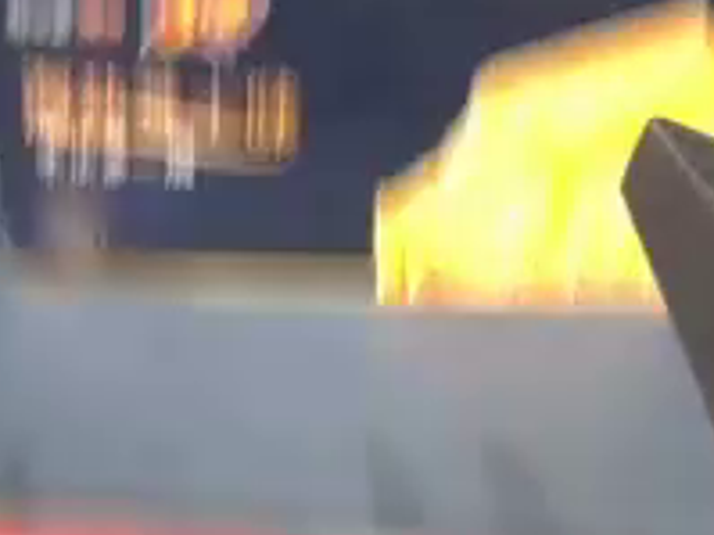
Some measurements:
Q1. Can you see whether point (475, 439) or the dark blue box at pixel (367, 62) is farther from the camera?
A1. point (475, 439)

Q2. How far is the dark blue box at pixel (367, 62) away from point (432, 245)?
A2. ~2.2 inches

Q3. Between point (392, 87) and point (400, 271), what's closest to the camera?
A3. point (392, 87)

Q4. Tell me the distance from the camera to point (489, 192).
A4. ~10.0 inches

Q5. Tell me the distance between point (475, 439) and point (267, 522).
A5. ~1.9 inches

Q6. Between point (400, 271) and point (392, 87), how far is it?
A6. ~2.1 inches

